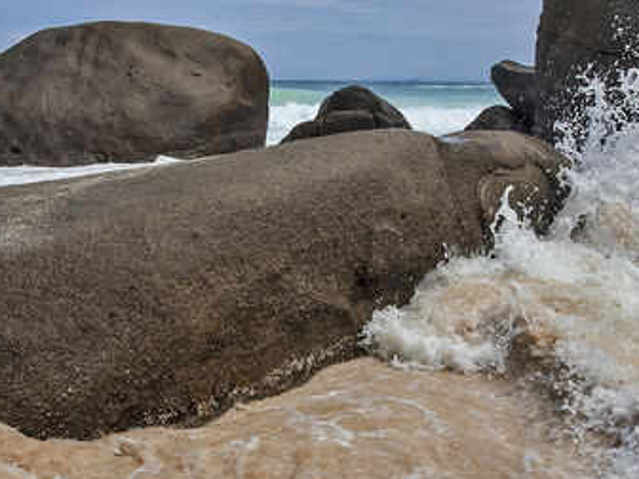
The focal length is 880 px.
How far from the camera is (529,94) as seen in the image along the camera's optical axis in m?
10.5

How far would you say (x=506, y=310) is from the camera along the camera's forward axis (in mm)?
3191

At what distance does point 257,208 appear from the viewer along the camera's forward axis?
3146mm

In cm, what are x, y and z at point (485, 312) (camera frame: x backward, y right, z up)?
(-326, 61, -26)

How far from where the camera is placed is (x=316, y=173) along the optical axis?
133 inches

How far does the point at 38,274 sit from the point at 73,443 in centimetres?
58

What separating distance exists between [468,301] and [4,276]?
167cm

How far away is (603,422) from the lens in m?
2.46

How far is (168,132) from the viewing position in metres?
8.62

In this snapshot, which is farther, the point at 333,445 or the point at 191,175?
the point at 191,175

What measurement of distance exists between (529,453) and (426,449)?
0.27 meters

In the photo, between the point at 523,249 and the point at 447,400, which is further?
the point at 523,249

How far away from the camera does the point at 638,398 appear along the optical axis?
2.49 meters

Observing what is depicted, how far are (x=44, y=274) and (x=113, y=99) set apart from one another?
6061 millimetres

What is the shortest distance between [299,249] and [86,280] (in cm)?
77

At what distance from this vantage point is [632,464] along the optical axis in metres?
2.21

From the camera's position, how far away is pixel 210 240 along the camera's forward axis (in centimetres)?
300

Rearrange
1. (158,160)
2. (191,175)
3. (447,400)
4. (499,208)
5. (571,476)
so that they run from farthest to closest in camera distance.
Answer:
1. (158,160)
2. (499,208)
3. (191,175)
4. (447,400)
5. (571,476)

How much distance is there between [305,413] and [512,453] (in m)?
0.64

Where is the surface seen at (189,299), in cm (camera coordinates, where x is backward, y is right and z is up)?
(-285, -42, -19)

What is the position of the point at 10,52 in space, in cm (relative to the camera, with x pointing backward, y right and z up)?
(-881, -317, 193)

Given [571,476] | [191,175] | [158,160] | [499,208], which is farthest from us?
[158,160]

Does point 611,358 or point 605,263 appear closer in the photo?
point 611,358
